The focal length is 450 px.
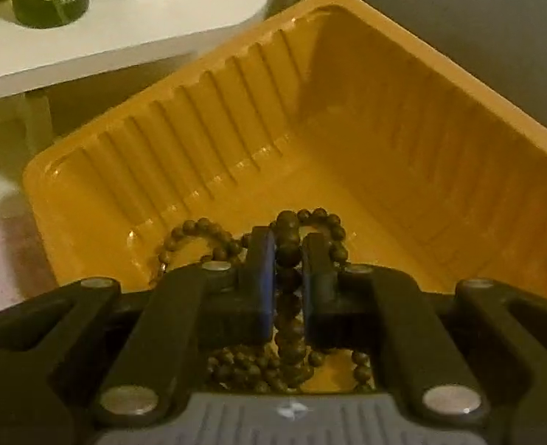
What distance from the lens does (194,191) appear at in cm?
26.1

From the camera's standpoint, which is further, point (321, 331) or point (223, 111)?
point (223, 111)

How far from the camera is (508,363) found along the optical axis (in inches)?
2.76

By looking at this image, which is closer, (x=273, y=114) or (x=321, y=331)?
(x=321, y=331)

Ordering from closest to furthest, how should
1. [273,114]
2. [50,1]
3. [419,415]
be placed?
[419,415], [50,1], [273,114]

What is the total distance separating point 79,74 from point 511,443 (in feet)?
0.760

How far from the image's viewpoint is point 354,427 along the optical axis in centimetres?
5.9

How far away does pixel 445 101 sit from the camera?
0.645ft

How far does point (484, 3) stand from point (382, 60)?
0.291ft

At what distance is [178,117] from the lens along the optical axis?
0.769ft

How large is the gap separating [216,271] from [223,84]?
15.2 cm

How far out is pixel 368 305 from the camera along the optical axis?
96 millimetres

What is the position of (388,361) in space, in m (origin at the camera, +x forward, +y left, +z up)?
(0.075, -0.018, -0.023)

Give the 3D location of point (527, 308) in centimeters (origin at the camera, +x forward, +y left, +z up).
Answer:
(8.1, -4.5, -1.8)

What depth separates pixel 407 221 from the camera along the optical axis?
0.226m

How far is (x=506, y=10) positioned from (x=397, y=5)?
0.238ft

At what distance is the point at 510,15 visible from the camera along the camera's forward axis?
9.31 inches

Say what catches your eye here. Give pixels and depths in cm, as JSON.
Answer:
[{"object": "tray", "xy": [380, 99], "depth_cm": 23.3}]
